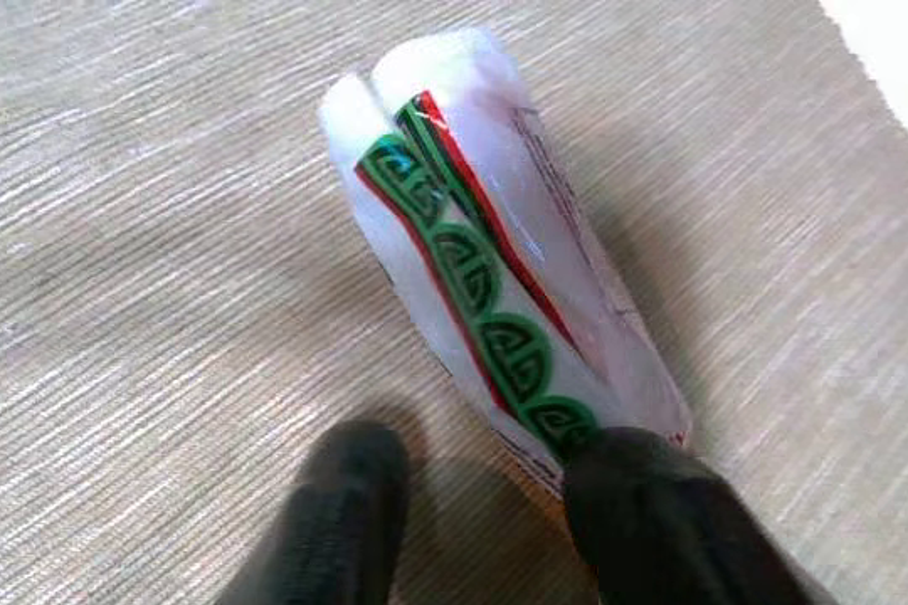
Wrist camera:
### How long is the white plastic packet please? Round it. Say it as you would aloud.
Three inches

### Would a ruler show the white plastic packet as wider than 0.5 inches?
Yes

